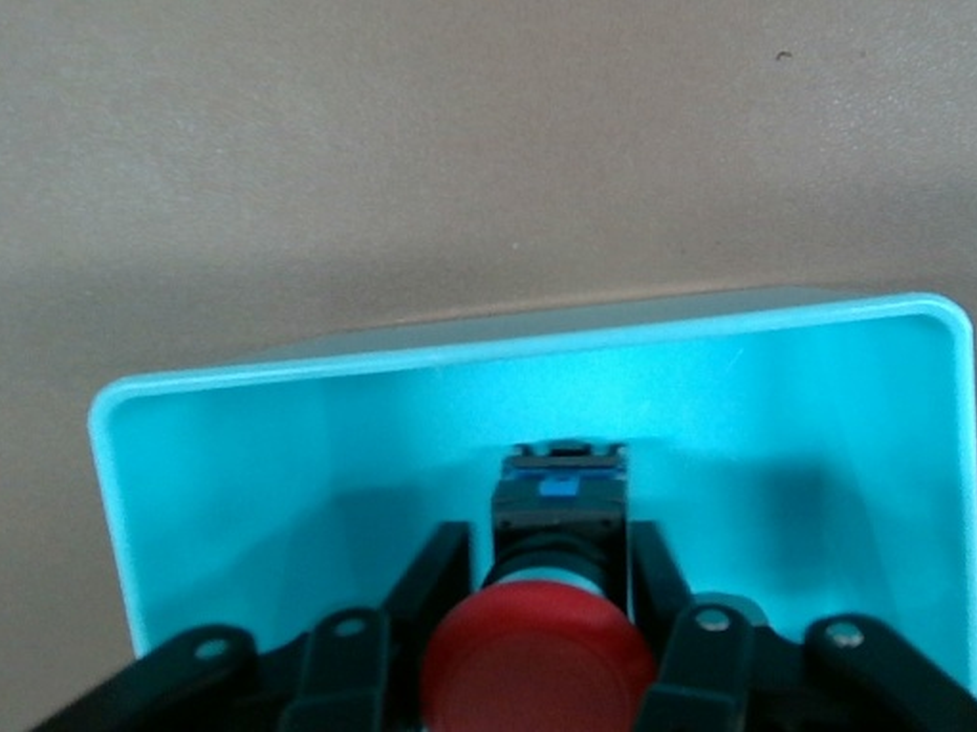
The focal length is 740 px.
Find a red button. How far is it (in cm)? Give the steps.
Pixel: (534, 656)
Edge pixels: (425, 656), (651, 656)
Apparent size = 651 − 425 = 226 px
Real size ≈ 3.5 cm
Depth = focal length × real size / apparent size = 740 × 3.5 / 226 = 11.5 cm
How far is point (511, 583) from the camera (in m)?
0.12
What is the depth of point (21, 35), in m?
0.18
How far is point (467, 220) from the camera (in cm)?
18.5
